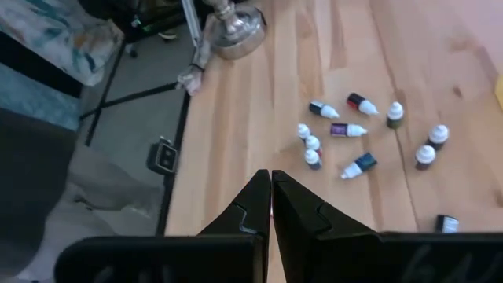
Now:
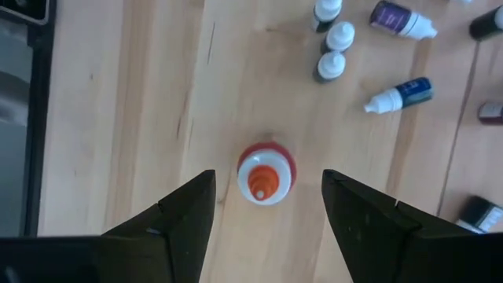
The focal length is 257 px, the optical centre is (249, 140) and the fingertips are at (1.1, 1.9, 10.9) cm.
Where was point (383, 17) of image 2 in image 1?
[334, 130]
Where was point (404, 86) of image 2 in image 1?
[358, 160]
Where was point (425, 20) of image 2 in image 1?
[356, 125]
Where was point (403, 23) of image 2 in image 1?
[346, 130]
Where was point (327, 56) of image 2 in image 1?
[306, 152]
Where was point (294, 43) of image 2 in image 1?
[295, 155]
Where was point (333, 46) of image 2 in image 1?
[308, 147]
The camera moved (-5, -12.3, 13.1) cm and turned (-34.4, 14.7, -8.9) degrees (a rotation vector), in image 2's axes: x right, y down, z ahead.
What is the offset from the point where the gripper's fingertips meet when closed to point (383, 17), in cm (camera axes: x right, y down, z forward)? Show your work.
Same point in image 1: (334, 130)
Lens distortion: small
Corrected for the turn = (334, 130) rotated by (34.4, -14.7, 8.9) degrees = (288, -33)
Shift in x = 288 - 383 = -95 px
Pixels from centre = 288 - 249 = 39 px
Depth = (focal length * move right - pixels from centre * move ahead) / shift = (257 * (-5) - 39 * 13.1) / (-95) = (-1285 - 510.9) / (-95) = -1795.9 / (-95) = 18.9 cm
Right of the camera ≈ 10.1 cm
Down from the camera ≈ -9.1 cm
From the fingertips = (right, down, depth) - fingertips = (10.1, -9.1, 18.9) - (1.1, 1.9, 10.9) = (9.0, -11.0, 8.0) cm
Between the fingers? no
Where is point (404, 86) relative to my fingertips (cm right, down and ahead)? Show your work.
Same point in image 1: (358, 160)
Lens distortion: small
Corrected for the turn = (358, 160) rotated by (34.4, -14.7, 8.9) degrees = (302, 10)
Shift in x = 302 - 404 = -102 px
Pixels from centre = 302 - 249 = 53 px
Depth = (focal length * move right - pixels from centre * move ahead) / shift = (257 * (-5) - 53 * 13.1) / (-102) = (-1285 - 694.3) / (-102) = -1979.3 / (-102) = 19.4 cm
Right of the camera ≈ 11.9 cm
Down from the camera ≈ -4.1 cm
From the fingertips = (right, down, depth) - fingertips = (11.9, -4.1, 19.4) - (1.1, 1.9, 10.9) = (10.8, -6.0, 8.5) cm
Between the fingers? no
